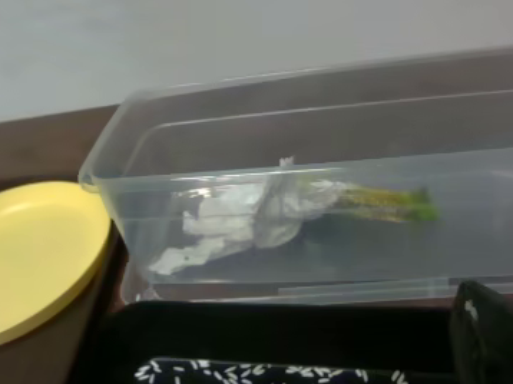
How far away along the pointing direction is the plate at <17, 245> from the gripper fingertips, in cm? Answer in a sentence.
Along the tool axis, the plate at <17, 245> sits beyond the tool tip by 26.1 centimetres.
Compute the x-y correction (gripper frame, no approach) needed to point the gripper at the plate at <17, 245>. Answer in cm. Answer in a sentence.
The sideways and vertical offset from the gripper's axis to the plate at <17, 245> is 17.1 centimetres to the left and 16.7 centimetres down.
